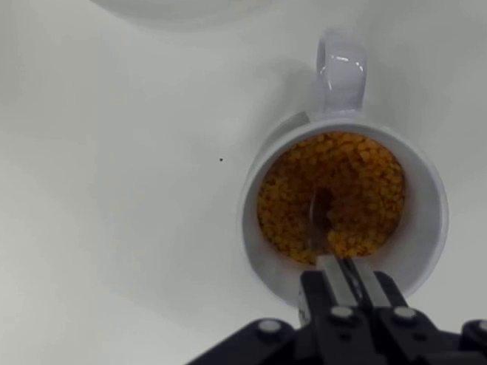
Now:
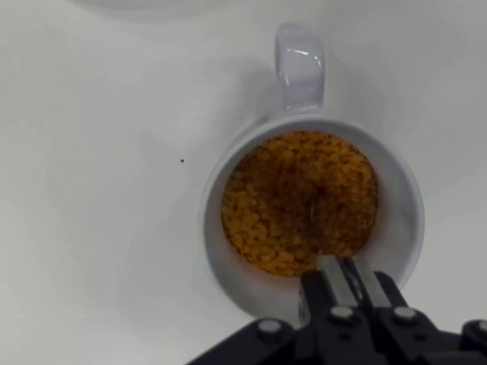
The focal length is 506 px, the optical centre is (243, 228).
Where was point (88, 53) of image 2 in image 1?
[136, 58]
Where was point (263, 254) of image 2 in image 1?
[294, 247]
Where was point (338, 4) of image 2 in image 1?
[374, 8]
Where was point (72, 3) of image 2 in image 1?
[122, 11]
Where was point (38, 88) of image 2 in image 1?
[90, 91]
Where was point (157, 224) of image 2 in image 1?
[199, 217]
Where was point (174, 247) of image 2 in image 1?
[215, 239]
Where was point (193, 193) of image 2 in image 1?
[232, 189]
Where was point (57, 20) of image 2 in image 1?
[107, 27]
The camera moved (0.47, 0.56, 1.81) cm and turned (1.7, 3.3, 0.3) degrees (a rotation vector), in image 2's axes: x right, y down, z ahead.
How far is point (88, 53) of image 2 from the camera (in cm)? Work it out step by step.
In image 1: (136, 58)
Lens distortion: small
Corrected for the turn = (136, 58) rotated by (-1.7, -3.3, -0.3) degrees = (105, 73)
Shift in y = 73 − 53 = 20 px
Pixels from centre = 73 − 228 = -155 px
Depth = (focal length × move down − pixels from centre × move ahead) ÷ shift = (506 × 0.56 − (-155) × 1.81) ÷ 20 = (283.36 − (-280.55)) ÷ 20 = 563.91 ÷ 20 = 28.2 cm
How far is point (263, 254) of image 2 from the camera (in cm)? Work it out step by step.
In image 1: (294, 247)
Lens distortion: small
Corrected for the turn = (294, 247) rotated by (-1.7, -3.3, -0.3) degrees = (265, 262)
Shift in y = 262 − 254 = 8 px, too small to triangulate
Depth by eye ≈ 23.3 cm
